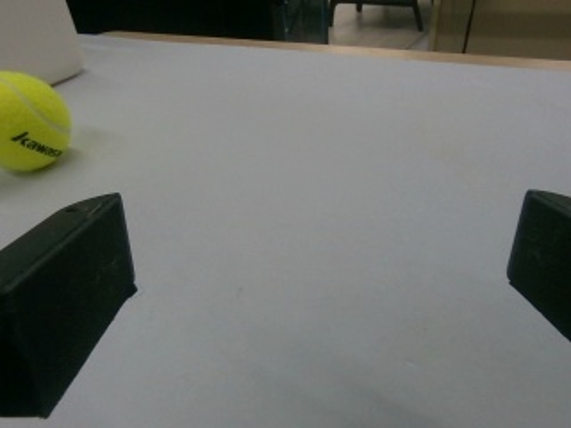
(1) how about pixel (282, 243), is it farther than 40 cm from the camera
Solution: No.
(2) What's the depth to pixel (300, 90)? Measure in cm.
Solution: 36.0 cm.
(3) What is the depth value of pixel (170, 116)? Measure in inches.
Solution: About 13.3 in.
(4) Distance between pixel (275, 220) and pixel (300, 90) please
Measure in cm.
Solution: Looks like 19.1 cm.
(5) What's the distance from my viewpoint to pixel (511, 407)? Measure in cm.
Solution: The depth is 12.2 cm.
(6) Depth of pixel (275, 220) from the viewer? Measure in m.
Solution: That's 0.211 m.
